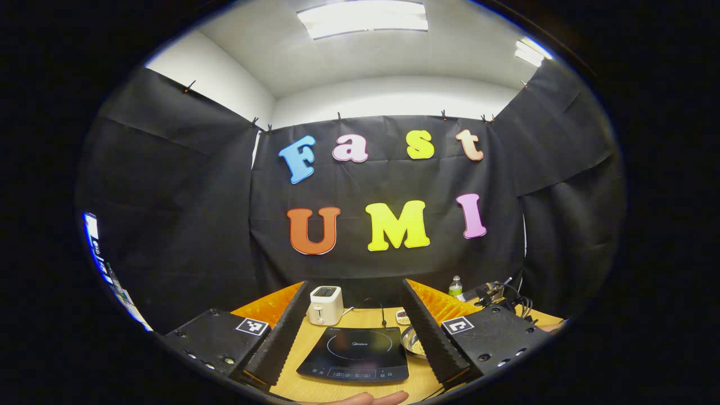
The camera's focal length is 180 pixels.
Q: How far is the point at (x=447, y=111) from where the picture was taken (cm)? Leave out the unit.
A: 117.8
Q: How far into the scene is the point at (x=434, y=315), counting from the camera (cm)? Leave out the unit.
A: 8.4
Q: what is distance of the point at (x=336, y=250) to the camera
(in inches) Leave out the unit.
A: 38.7
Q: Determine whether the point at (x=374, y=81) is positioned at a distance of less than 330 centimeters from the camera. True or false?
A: true
